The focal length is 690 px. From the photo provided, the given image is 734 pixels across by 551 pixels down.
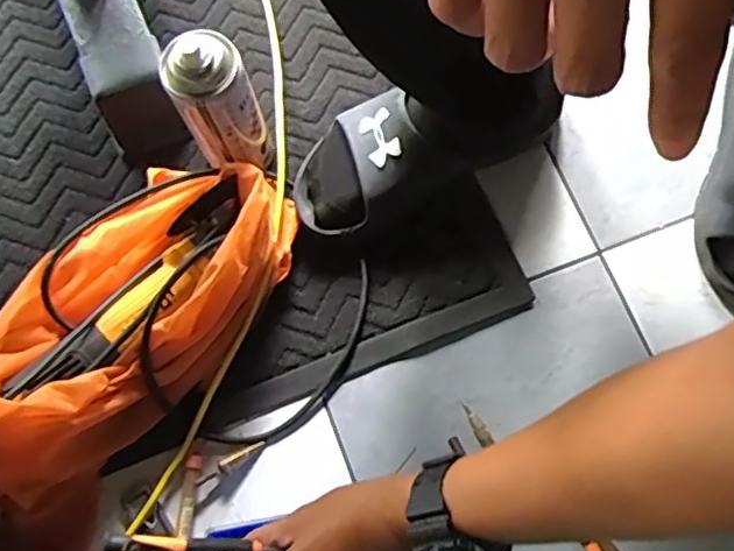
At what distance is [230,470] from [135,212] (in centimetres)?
24.6

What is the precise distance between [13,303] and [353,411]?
12.01 inches

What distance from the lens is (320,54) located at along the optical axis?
2.436 ft

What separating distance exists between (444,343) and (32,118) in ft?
1.566

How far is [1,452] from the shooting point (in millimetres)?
521

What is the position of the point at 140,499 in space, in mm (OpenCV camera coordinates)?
(-200, 197, 612)

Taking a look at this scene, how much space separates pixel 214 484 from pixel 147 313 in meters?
0.164

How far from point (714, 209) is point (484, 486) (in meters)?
0.420

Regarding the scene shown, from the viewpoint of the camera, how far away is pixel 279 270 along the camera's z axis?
2.124ft

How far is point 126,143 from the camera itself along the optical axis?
69.2cm

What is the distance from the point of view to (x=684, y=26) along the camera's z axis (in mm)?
181

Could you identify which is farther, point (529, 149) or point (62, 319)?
point (529, 149)

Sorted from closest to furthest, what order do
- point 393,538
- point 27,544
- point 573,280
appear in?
point 393,538
point 27,544
point 573,280

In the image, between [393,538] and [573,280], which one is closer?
[393,538]

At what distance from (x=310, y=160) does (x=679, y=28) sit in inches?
20.38

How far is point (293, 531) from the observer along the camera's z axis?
0.435 m

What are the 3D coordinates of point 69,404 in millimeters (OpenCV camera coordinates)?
(-229, 100, 538)

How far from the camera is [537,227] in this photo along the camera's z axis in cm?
68.5

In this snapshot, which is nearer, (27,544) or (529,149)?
(27,544)

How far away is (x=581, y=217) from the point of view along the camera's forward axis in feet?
2.257

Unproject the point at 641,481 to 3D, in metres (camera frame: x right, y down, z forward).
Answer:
(0.116, 0.088, 0.289)

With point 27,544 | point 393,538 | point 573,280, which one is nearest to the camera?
point 393,538

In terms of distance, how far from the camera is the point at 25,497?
21.84 inches
